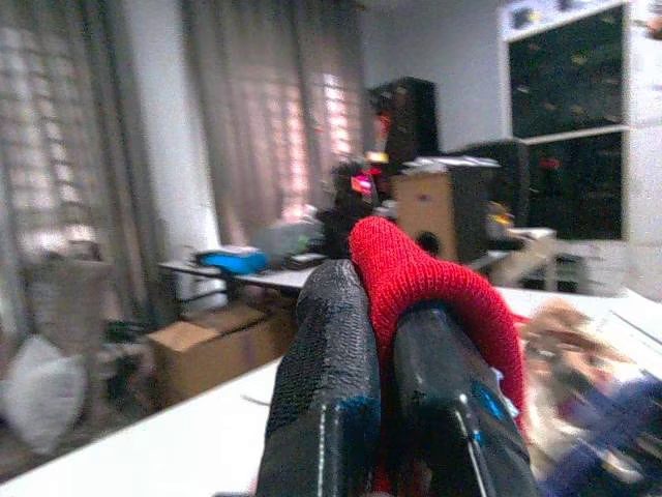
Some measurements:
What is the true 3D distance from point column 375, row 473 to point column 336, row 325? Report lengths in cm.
~2.4cm

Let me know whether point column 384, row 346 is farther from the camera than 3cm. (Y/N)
Y

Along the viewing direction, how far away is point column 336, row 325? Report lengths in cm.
~6.5cm

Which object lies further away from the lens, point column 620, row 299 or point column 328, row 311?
point column 620, row 299

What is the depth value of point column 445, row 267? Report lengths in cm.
~7.0cm

